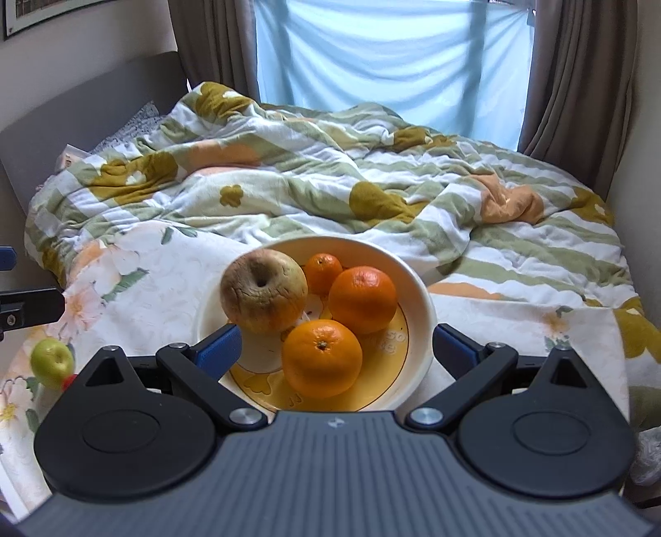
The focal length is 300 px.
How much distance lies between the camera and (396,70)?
1172 millimetres

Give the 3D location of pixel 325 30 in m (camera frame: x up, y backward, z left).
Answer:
(1.031, -1.149, 0.041)

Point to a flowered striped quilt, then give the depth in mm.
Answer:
(331,182), 717 mm

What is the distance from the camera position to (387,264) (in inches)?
11.10

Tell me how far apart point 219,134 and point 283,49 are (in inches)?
28.80

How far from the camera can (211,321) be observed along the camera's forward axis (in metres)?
0.24

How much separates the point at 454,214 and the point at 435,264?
0.499ft

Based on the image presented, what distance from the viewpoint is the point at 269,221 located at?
2.242 ft

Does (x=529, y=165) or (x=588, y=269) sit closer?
(x=588, y=269)

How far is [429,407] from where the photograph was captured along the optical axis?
6.1cm

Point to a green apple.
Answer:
(53, 362)

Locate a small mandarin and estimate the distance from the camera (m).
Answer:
(323, 273), 0.273 m

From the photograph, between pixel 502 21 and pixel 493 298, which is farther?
pixel 502 21

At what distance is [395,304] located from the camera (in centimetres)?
23.9

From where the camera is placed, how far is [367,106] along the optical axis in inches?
45.22

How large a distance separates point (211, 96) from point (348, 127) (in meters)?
0.52

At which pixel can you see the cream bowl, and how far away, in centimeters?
(422, 289), 25.0 centimeters

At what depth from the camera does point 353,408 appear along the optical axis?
202mm

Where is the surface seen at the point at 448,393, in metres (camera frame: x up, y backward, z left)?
(-0.034, -0.065, -0.028)

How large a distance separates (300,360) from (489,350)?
133 mm

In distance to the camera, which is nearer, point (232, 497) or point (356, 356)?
point (232, 497)

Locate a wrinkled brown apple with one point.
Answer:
(265, 291)
